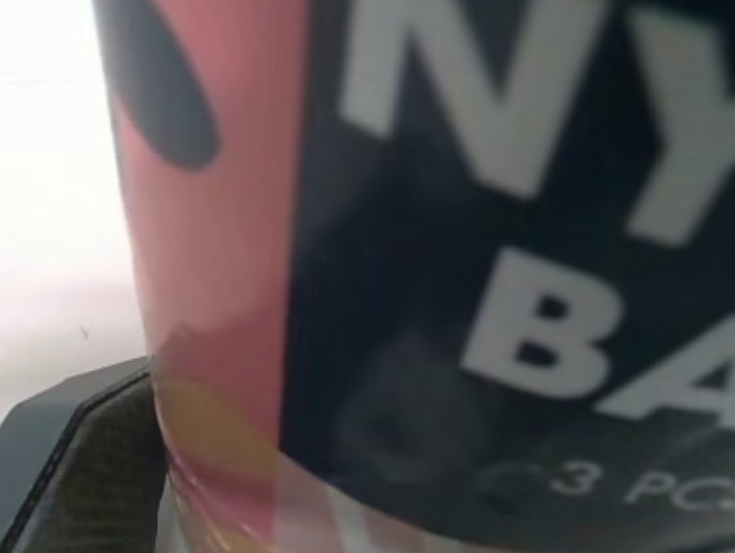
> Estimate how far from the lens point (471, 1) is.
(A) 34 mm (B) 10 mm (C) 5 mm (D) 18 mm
(A) 34 mm
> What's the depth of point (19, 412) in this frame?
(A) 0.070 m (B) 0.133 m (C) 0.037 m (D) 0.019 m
(A) 0.070 m
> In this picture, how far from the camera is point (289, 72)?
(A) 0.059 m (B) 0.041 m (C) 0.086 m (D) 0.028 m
(B) 0.041 m
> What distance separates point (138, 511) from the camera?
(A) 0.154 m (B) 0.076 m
(B) 0.076 m
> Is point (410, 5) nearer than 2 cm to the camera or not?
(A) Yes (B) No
(B) No
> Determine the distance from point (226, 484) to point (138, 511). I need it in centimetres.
2.0 cm
